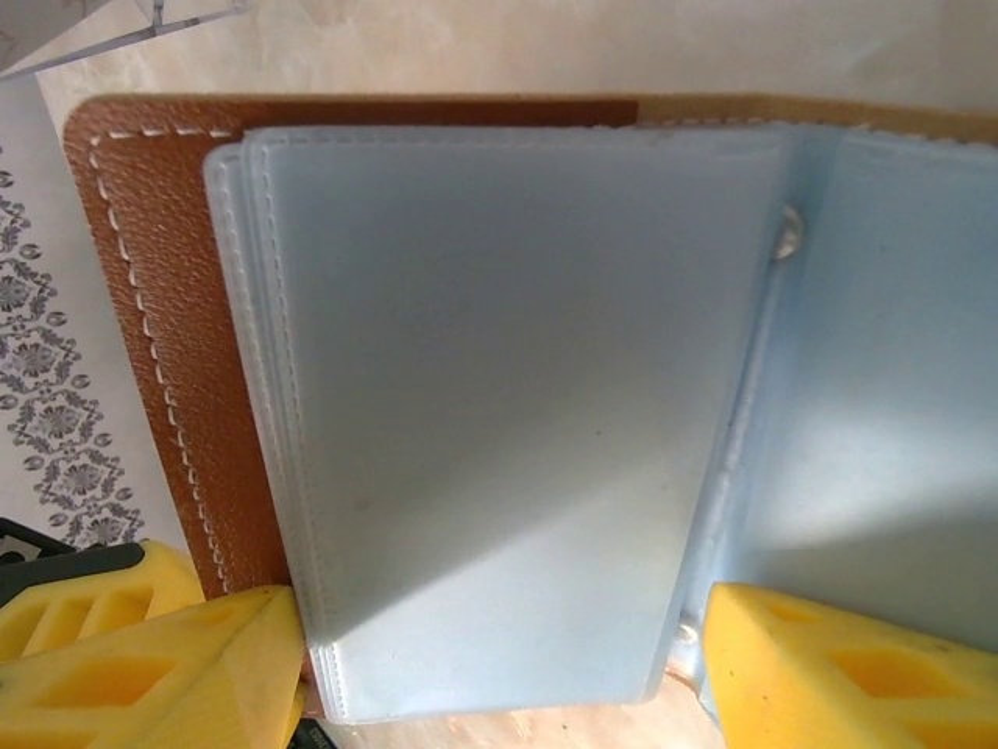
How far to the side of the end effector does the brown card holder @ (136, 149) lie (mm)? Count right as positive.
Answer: -37
